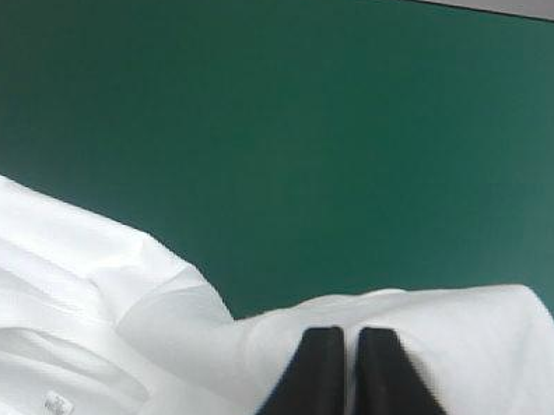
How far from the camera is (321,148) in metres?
0.468

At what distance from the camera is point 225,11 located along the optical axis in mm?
571

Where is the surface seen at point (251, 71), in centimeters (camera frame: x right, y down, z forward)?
(-1.9, -10.3, 52.7)

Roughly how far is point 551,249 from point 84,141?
1.175 feet

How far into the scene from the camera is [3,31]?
2.181ft

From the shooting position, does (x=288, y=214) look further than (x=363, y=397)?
Yes

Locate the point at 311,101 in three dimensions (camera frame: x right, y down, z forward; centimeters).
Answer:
(2.4, -7.6, 49.2)

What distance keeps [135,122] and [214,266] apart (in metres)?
0.155

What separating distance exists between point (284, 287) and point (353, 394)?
319 millimetres

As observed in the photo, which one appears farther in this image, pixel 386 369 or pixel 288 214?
pixel 288 214

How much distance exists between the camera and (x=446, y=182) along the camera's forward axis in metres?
0.419

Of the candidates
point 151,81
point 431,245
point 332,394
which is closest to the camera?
point 332,394

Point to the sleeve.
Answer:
[512, 382]

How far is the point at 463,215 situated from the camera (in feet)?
1.325

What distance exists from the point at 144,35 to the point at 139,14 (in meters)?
0.028

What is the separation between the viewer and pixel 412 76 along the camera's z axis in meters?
0.470

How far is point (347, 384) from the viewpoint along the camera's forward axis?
0.104 m

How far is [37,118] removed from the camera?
0.588m
